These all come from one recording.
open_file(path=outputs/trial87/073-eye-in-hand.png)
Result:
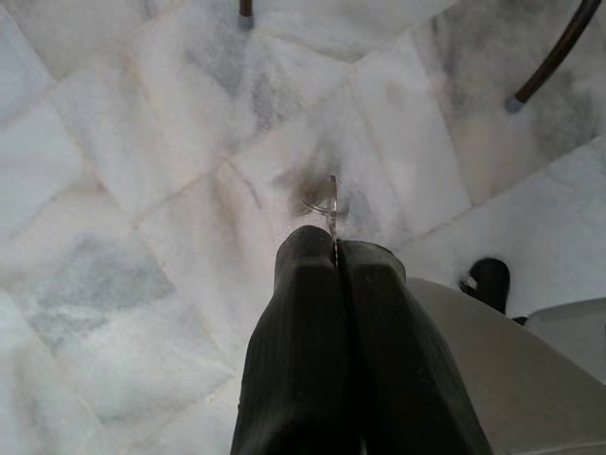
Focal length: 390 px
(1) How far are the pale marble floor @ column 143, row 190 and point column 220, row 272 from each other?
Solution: About 19.2 cm.
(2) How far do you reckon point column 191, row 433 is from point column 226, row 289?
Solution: About 26.4 cm.
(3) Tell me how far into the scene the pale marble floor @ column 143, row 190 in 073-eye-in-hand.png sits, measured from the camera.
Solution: About 65.7 cm.
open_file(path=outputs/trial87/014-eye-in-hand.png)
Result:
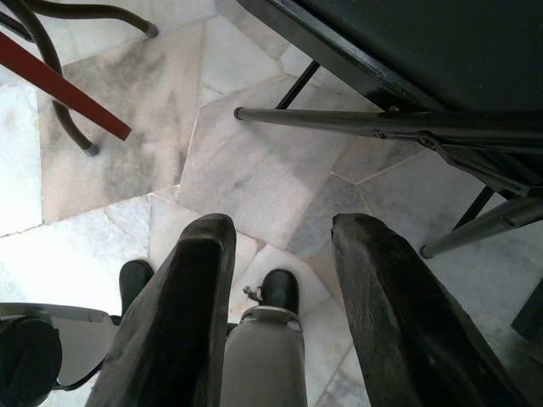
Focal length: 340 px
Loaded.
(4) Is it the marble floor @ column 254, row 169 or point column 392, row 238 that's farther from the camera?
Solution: The marble floor @ column 254, row 169.
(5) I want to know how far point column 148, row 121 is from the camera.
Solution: About 69.1 cm.
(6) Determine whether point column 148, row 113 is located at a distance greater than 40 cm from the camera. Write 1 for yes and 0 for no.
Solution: 1
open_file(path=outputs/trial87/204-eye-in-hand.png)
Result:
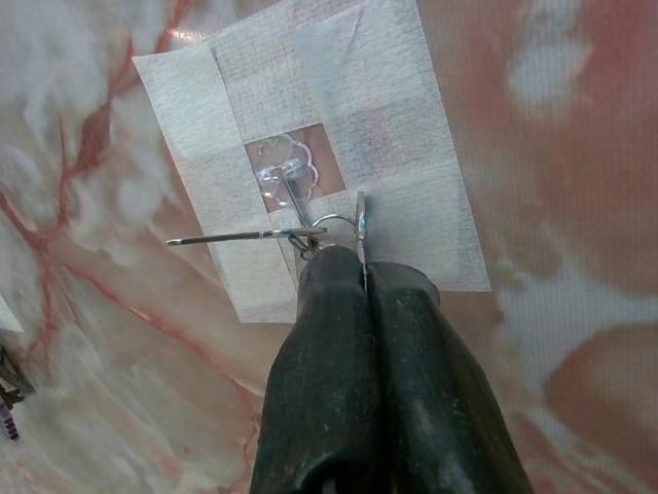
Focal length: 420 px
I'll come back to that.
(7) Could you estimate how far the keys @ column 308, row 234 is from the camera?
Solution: About 14.4 cm.
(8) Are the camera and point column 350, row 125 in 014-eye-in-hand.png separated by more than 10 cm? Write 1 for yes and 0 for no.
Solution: 1
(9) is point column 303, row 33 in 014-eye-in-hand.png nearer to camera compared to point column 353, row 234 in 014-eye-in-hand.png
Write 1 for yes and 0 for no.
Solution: 0
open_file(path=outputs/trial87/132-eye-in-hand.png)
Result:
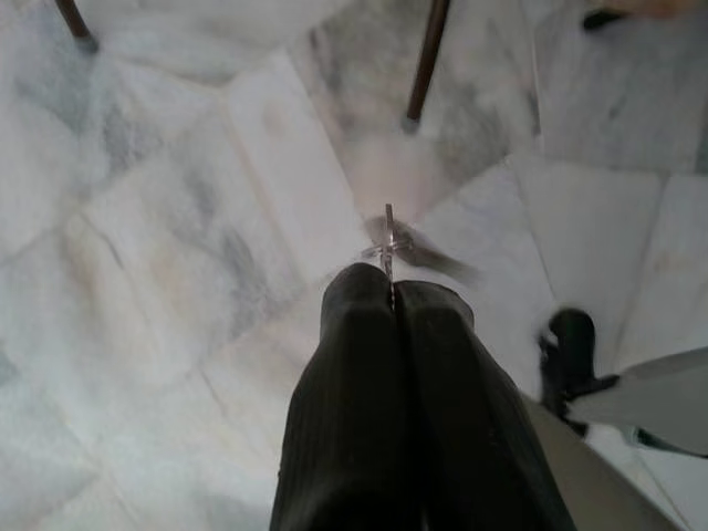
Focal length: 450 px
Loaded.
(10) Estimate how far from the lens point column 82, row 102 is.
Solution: About 63.4 cm.
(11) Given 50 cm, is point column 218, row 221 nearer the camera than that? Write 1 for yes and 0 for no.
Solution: 0
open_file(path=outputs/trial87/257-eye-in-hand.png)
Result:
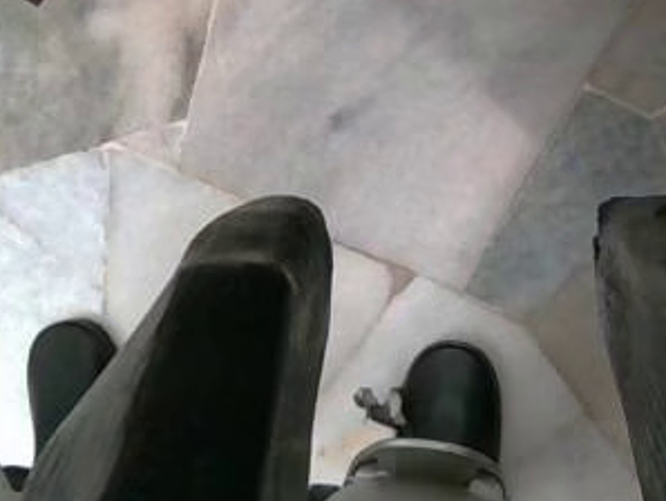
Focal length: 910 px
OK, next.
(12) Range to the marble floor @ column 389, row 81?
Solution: About 65.7 cm.
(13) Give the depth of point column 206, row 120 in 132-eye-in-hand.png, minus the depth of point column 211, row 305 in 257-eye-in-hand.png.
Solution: 56.5 cm.
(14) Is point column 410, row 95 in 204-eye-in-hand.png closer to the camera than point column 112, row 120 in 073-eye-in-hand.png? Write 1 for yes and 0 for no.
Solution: 1
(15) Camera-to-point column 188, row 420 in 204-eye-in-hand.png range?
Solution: About 23.6 cm.
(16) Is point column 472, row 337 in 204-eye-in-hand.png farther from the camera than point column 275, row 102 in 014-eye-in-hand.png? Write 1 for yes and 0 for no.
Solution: 0
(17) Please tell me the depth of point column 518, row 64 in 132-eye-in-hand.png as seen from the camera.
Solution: About 65.5 cm.
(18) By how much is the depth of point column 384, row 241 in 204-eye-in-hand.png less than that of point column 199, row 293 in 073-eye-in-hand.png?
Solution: 52.9 cm.
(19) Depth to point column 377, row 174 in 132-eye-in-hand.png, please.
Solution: About 64.3 cm.
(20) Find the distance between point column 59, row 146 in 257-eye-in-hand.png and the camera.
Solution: About 70.0 cm.
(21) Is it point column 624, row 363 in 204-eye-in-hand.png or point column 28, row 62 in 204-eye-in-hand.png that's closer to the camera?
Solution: Point column 624, row 363 in 204-eye-in-hand.png.
